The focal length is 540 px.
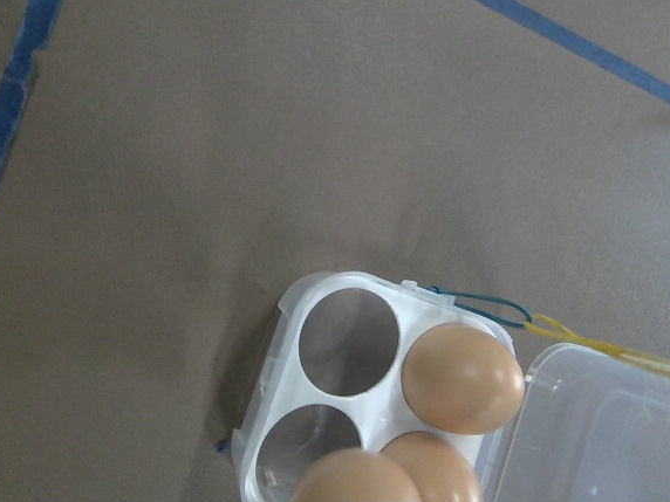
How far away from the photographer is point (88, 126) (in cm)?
20.7

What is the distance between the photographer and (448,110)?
10.19 inches

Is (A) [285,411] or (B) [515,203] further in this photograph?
(B) [515,203]

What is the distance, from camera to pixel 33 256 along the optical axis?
0.662 ft

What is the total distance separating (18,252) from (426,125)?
17.8 cm

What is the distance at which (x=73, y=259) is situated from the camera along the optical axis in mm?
206

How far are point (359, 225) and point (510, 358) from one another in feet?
0.280

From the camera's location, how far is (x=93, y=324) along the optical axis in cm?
20.9

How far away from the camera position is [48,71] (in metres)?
0.201

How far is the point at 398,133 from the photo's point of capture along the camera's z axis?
0.250m

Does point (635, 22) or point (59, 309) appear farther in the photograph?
point (635, 22)

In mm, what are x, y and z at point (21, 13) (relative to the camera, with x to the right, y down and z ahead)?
(-114, -87, 198)

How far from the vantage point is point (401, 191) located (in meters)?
0.252

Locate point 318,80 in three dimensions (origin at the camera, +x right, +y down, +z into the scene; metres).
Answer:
(-0.007, -0.074, 0.236)

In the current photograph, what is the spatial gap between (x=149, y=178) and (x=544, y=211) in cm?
19.2

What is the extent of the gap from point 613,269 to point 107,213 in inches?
10.09

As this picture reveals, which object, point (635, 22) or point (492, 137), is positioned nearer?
point (492, 137)

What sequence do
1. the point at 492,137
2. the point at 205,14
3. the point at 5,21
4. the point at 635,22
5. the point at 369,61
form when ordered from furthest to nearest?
the point at 635,22
the point at 492,137
the point at 369,61
the point at 205,14
the point at 5,21

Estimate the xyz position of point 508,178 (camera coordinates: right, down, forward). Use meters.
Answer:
(0.087, -0.036, 0.272)

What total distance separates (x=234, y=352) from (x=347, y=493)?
0.300 ft

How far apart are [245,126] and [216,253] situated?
0.177ft

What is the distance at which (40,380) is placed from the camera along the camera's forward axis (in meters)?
0.204

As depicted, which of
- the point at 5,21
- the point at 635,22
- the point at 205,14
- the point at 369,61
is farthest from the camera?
the point at 635,22
